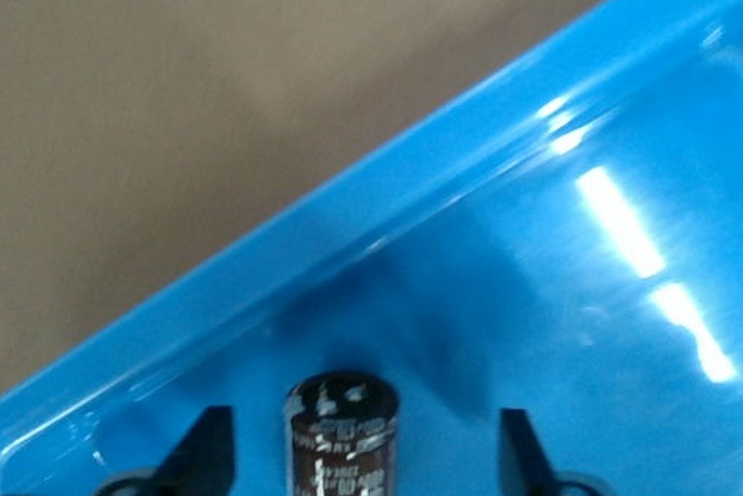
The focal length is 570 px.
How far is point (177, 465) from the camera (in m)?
0.124
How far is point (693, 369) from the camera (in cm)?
15.3
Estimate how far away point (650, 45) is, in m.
0.104
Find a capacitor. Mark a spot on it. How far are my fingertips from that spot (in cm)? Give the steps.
Where the fingertips would meet: pixel (365, 449), depth ≈ 16.4 cm
Capacitor: pixel (344, 470), depth ≈ 13.4 cm
Forward = object depth − fingertip depth = 13.4 − 16.4 = -3.0 cm
Right of the fingertips ≈ -0.3 cm
Down from the fingertips ≈ -0.7 cm
Total distance = √(forward² + right² + down²) = √((-3.0)² + (-0.3)² + (-0.7)²) = 3.1 cm
